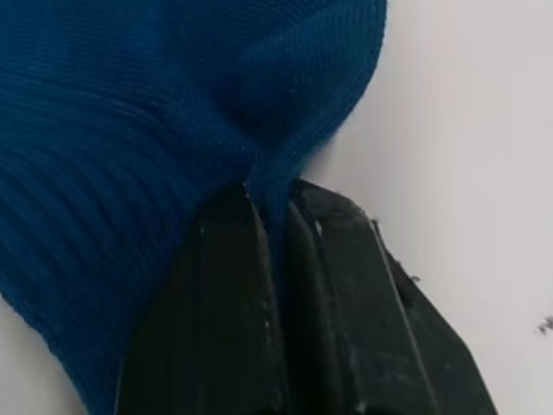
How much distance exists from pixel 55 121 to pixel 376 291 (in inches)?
2.19

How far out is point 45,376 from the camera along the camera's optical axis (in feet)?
0.294

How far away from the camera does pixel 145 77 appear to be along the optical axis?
10.1cm

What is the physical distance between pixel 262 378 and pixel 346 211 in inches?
0.98

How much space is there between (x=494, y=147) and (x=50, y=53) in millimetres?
73

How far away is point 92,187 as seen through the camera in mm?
92

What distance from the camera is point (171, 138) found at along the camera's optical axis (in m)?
0.097

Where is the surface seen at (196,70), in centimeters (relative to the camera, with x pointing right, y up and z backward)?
(-1.3, 2.1, -10.3)

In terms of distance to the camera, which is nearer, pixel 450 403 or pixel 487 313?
pixel 450 403

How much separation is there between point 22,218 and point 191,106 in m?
0.029

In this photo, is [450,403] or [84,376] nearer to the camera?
[450,403]

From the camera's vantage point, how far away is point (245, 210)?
77mm

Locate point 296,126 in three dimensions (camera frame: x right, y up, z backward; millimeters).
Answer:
(3, 12, -96)

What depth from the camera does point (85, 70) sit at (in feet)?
0.335

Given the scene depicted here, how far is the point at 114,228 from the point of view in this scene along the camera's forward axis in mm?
90

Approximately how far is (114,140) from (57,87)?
0.014 metres

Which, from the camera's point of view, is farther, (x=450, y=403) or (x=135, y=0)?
(x=135, y=0)

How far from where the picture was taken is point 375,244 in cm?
7.5

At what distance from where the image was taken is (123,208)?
9.1cm

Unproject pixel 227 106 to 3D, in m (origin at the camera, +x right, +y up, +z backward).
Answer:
(-0.008, 0.015, -0.100)
